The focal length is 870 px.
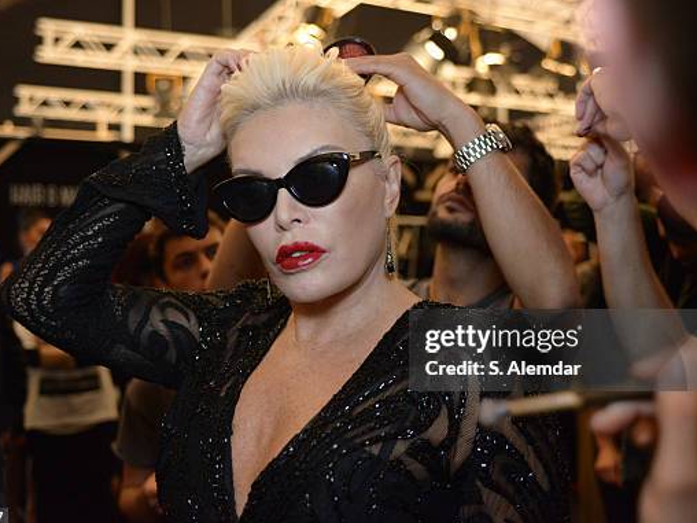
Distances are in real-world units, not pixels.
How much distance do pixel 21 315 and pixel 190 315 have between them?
0.74 feet

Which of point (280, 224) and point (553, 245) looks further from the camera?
point (553, 245)

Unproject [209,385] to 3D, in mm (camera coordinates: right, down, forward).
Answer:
(-179, 159, 1122)

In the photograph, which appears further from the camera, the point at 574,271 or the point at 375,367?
the point at 574,271

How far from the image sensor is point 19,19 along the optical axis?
2420 mm

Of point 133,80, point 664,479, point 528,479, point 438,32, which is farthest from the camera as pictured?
point 133,80

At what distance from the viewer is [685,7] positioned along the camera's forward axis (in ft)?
1.21

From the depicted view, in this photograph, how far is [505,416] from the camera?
94 centimetres

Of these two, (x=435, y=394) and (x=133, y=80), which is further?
(x=133, y=80)

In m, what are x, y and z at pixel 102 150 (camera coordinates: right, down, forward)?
(-0.59, -0.27, 2.08)

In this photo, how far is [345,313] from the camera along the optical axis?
1087 millimetres

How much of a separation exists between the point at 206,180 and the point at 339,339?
31 centimetres

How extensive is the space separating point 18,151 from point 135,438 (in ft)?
2.51

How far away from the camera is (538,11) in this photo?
144 cm

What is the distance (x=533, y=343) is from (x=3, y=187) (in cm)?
145

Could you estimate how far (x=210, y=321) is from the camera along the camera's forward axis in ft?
3.93

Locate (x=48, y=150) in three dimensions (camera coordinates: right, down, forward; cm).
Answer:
(-73, -27, 212)

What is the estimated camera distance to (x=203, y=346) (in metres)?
1.17

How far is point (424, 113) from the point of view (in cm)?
120

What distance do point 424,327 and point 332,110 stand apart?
0.28 metres

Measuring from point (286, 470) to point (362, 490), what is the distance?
95mm

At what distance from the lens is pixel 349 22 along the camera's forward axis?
2.29 m

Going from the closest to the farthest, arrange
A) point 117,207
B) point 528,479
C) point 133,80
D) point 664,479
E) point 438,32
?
point 664,479, point 528,479, point 117,207, point 438,32, point 133,80
